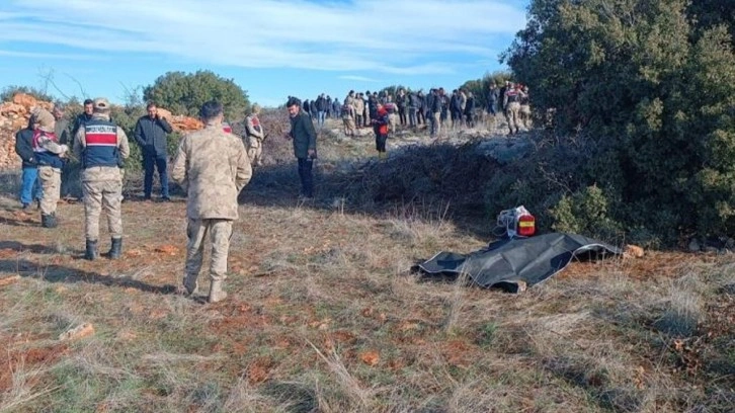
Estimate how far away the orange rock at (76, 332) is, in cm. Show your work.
Endpoints: (58, 338), (94, 327)
True size ≈ 27.9 cm
Apparent size = sqrt((94 - 58)^2 + (338 - 327)^2) = 38 px
Focal length ≈ 690 px
Distance = focal length * true size / apparent size = 690 * 27.9 / 38 = 506.6 cm
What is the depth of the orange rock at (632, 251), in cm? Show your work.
Endpoints: (623, 250), (644, 252)
True size ≈ 23.2 cm
Apparent size = sqrt((644 - 623)^2 + (252 - 250)^2) = 21 px
Distance = focal length * true size / apparent size = 690 * 23.2 / 21 = 762.3 cm
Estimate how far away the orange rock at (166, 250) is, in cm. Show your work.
Endpoints: (155, 248), (178, 252)
True size ≈ 27.8 cm
Apparent size = sqrt((178 - 155)^2 + (252 - 248)^2) = 23 px
Distance = focal length * true size / apparent size = 690 * 27.8 / 23 = 834.0 cm
